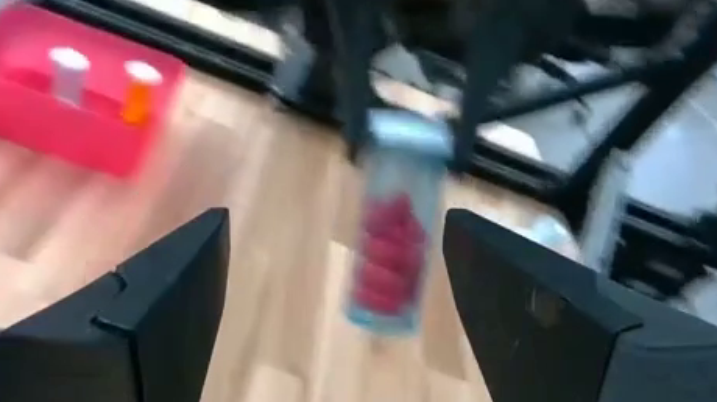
Left or right: where is the white cap seen at 139,70 relative to the jaws?
A: left B: right
A: left
Would a 22cm advance of the TCP along its approach vector fall short of the white cap seen at 139,70?
A: Yes B: No
A: Yes
